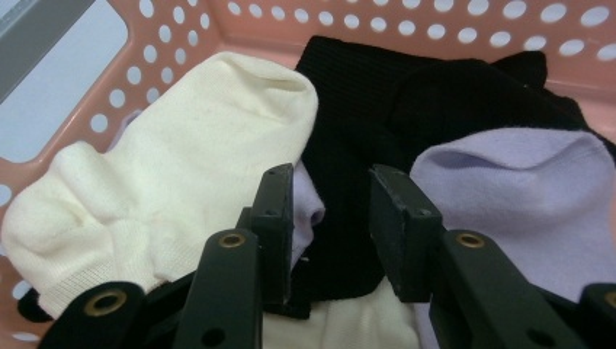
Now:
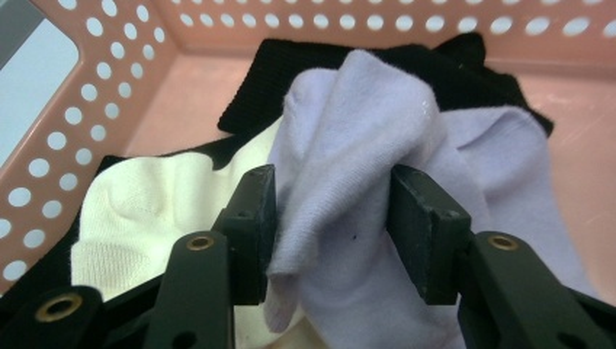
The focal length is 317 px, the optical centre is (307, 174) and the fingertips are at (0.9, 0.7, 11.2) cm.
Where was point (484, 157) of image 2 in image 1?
[549, 181]
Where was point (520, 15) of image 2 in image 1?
[595, 38]
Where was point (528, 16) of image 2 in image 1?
[603, 41]
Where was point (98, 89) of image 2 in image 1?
[142, 72]
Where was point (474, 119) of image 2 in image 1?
[545, 141]
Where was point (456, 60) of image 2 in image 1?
[519, 79]
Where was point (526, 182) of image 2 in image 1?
[585, 212]
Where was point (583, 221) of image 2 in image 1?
out of view
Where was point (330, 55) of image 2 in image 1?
[382, 60]
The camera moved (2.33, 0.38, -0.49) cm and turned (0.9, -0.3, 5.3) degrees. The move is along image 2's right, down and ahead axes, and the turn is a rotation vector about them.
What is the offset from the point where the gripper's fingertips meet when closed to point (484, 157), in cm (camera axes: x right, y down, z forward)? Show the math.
In image 1: (549, 181)
Lens distortion: small
With the camera's turn undone = (549, 181) rotated by (-0.9, 0.3, -5.3) degrees = (551, 163)
Parallax in x = 551 - 484 = 67 px
Pixels from centre = 551 - 307 = 244 px
Depth = (focal length * move right - pixels from centre * move ahead) / parallax = (317 * 2.33 - 244 * (-0.49)) / 67 = (738.61 - (-119.56)) / 67 = 858.17 / 67 = 12.8 cm
Right of the camera = (x - centre x) * depth / focal length = (484 - 307) * 12.8 / 317 = 7.1 cm
Down from the camera = (y - centre y) * depth / focal length = (157 - 174) * 12.8 / 317 = -0.7 cm
Offset = (right, down, depth) - fingertips = (7.1, -0.7, 12.8) - (0.9, 0.7, 11.2) = (6.2, -1.4, 1.6) cm
Between the fingers? no
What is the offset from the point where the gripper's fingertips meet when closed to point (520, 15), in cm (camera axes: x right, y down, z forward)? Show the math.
In image 1: (595, 38)
Lens distortion: small
With the camera's turn undone = (595, 38) rotated by (-0.9, 0.3, -5.3) degrees = (582, 17)
Parallax in x = 582 - 520 = 62 px
Pixels from centre = 582 - 307 = 275 px
Depth = (focal length * move right - pixels from centre * move ahead) / parallax = (317 * 2.33 - 275 * (-0.49)) / 62 = (738.61 - (-134.75)) / 62 = 873.36 / 62 = 14.1 cm
Right of the camera ≈ 9.6 cm
Down from the camera ≈ -7.2 cm
Offset = (right, down, depth) - fingertips = (9.6, -7.2, 14.1) - (0.9, 0.7, 11.2) = (8.7, -7.9, 2.9) cm
Between the fingers? no
